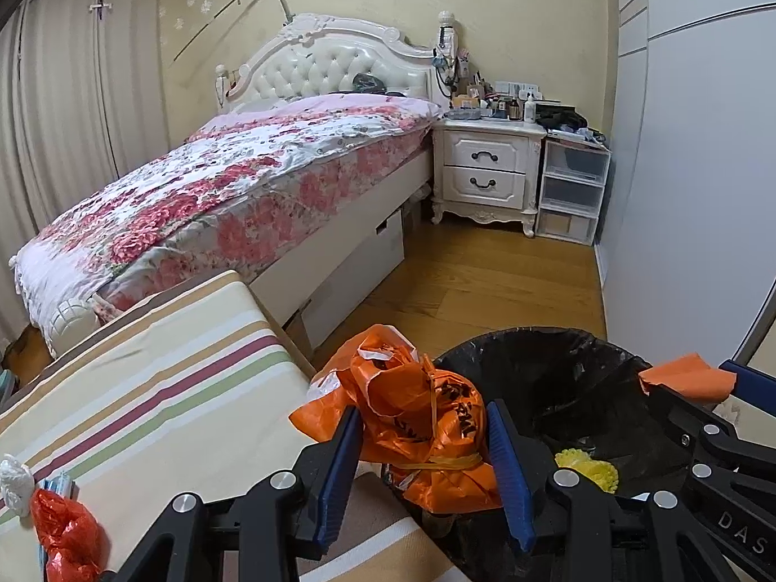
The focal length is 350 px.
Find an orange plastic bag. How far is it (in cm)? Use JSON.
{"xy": [429, 441], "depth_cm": 11.0}
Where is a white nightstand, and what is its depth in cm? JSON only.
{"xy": [486, 161], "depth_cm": 147.7}
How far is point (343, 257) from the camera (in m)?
1.06
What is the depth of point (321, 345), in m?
1.13
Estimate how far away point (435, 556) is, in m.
0.12
